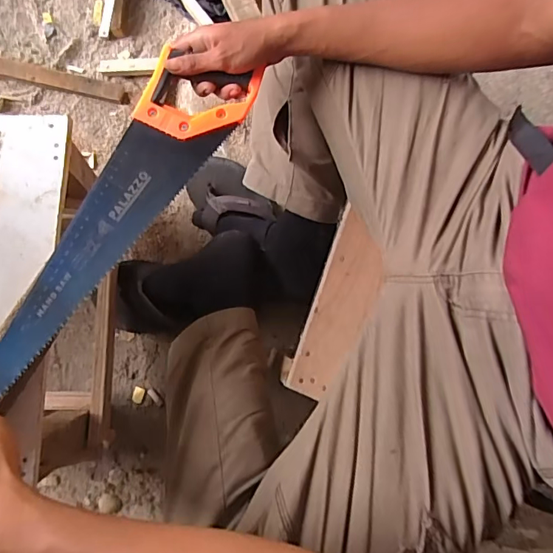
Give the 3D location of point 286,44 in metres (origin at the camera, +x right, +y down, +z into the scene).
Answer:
(0.010, -0.250, 0.461)

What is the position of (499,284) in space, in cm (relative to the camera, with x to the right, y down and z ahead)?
(17.2, -0.1, 40.3)

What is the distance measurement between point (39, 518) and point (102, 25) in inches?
30.58

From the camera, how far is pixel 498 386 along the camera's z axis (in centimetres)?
43.1

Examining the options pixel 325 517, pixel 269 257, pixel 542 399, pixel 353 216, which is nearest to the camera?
pixel 542 399

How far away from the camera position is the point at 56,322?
1.472 feet

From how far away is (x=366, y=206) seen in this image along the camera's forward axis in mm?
525

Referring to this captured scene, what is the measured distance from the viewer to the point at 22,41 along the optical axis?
2.492 feet

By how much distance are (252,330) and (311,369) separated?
89 mm

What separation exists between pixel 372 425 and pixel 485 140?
30.0 centimetres

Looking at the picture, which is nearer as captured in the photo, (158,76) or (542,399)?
(542,399)

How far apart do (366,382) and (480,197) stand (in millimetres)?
207

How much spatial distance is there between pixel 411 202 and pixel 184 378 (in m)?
0.343

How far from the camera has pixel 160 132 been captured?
18.59 inches

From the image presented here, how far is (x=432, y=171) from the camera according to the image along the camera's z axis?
0.489 meters

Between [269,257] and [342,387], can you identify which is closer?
[342,387]

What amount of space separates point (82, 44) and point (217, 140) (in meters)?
0.526

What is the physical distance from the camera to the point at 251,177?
2.192ft

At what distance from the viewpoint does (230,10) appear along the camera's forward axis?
0.760 meters

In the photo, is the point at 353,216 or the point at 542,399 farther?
the point at 353,216

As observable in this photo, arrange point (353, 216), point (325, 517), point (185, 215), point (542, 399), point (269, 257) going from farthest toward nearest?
point (185, 215) → point (269, 257) → point (353, 216) → point (325, 517) → point (542, 399)

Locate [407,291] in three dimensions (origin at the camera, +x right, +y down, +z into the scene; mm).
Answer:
(122, 7, 482)

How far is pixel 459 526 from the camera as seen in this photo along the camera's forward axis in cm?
46.2
